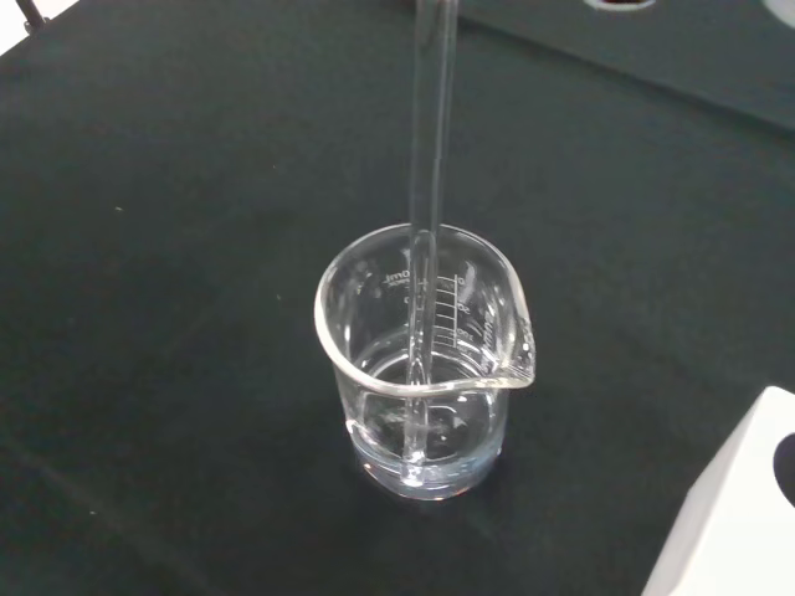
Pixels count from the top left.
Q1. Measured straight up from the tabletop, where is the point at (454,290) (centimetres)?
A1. Its height is 7.0 centimeters.

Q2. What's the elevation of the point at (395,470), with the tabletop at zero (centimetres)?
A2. Its height is 2.9 centimeters.

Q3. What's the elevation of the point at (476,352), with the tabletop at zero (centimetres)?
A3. It's 3.7 centimeters up.

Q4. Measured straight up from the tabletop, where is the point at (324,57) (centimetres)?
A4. It's 0.0 centimeters up.

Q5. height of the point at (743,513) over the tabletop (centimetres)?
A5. Its height is 7.8 centimeters.

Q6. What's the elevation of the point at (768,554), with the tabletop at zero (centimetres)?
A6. It's 7.9 centimeters up.

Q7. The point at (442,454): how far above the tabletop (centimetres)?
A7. It's 4.5 centimeters up.

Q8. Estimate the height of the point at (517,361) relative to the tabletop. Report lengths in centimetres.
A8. Its height is 9.0 centimeters.

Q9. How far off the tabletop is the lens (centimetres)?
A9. The camera is at 29.6 centimeters.

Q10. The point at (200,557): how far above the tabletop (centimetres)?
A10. It's 0.0 centimeters up.

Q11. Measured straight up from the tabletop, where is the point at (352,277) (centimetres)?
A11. It's 8.9 centimeters up.

